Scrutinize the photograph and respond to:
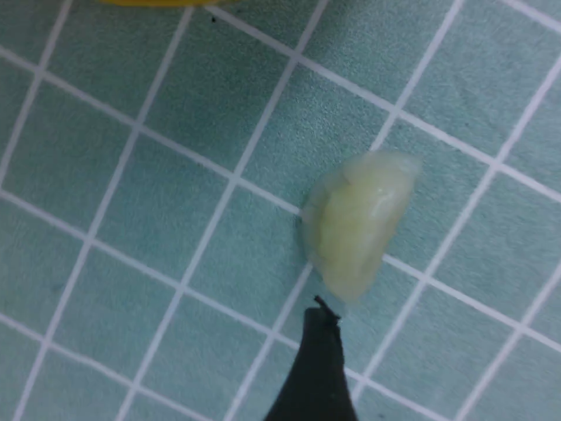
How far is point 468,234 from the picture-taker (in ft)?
0.64

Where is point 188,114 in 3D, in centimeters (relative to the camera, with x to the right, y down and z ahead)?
(-3.4, -3.5, 19.5)

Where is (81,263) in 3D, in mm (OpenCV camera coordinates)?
(-79, 21, 207)

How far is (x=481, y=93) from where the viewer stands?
7.41 inches

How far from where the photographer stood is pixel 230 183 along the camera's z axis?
0.20 m

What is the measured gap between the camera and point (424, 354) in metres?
0.20

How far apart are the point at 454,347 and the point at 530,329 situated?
0.092 ft

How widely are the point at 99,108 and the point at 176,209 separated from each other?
0.05 metres

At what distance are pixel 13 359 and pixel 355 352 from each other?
7.00 inches

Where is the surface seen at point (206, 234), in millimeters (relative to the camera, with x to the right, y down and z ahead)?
(-29, 9, 202)

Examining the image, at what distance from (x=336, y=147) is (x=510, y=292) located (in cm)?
8.4

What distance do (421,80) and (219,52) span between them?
0.07m

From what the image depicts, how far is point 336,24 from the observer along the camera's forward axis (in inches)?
7.37

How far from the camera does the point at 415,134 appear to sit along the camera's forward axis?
0.19 metres

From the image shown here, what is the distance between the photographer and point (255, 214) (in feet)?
0.66

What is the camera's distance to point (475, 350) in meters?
0.20

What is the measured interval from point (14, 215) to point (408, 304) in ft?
0.51

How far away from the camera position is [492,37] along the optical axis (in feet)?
0.61
